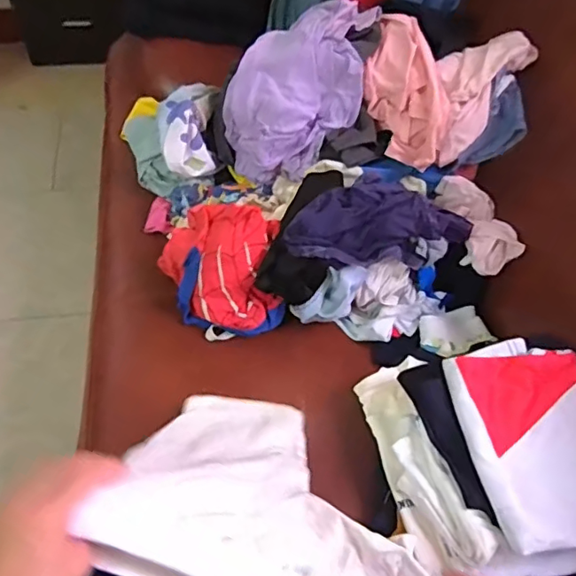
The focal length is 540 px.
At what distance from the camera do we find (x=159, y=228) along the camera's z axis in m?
0.867

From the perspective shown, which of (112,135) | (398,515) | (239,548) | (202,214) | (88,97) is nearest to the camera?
(239,548)

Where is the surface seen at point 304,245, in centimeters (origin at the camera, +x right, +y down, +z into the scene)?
(1.8, -5.1, 67.7)

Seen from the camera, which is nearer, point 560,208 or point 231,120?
point 560,208

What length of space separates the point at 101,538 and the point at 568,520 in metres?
0.419

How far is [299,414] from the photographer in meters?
0.657

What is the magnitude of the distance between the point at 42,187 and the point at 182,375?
3.300 ft

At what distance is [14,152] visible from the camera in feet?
5.138

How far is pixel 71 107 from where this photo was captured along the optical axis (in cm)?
172.4

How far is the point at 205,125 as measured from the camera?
0.875 meters

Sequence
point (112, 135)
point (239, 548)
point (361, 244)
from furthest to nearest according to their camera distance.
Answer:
point (112, 135), point (361, 244), point (239, 548)

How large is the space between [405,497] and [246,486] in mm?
174

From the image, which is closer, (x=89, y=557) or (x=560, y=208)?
(x=89, y=557)

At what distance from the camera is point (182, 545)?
37.5cm

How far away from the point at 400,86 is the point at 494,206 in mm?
211

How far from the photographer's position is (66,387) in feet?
3.562

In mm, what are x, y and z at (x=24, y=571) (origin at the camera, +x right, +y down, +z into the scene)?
(-170, 182, 320)

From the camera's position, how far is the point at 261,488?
0.503 metres

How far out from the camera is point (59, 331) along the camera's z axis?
1195mm

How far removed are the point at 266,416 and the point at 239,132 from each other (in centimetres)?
44.0

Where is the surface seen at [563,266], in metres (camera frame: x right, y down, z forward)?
(0.332, -0.023, 0.686)

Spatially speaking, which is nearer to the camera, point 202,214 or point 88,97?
point 202,214

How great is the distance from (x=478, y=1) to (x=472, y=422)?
0.691 m
